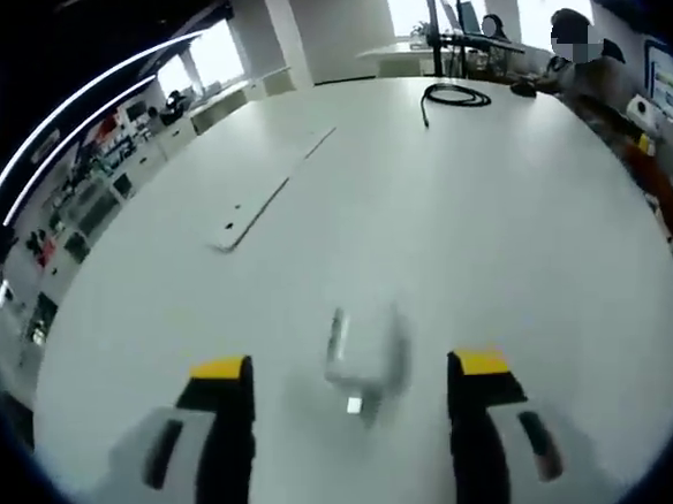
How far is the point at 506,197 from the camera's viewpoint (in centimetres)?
19.9

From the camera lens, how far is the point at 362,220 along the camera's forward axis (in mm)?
225

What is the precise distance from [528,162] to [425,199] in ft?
0.565

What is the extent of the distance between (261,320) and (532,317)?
206mm

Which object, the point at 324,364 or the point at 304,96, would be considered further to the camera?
the point at 304,96

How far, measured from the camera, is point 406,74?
5.596ft

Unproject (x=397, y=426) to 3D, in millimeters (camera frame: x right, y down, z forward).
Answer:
(34, 103, 112)

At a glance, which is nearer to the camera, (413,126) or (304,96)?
(413,126)

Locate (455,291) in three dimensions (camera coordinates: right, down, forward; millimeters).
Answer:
(85, 29, 157)

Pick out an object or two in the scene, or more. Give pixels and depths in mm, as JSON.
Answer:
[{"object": "charger adapter", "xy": [364, 356], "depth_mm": 119}, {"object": "white desk", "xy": [526, 223], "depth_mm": 173}]

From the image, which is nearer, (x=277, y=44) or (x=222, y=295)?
(x=222, y=295)

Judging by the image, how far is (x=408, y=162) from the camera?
271 millimetres

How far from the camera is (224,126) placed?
0.690 m

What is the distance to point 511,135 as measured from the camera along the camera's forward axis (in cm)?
27.3

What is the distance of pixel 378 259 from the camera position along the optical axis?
0.193 meters

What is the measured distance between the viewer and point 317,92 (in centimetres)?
65.0

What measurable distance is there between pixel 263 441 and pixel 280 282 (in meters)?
0.129

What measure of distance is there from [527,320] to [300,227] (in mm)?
216
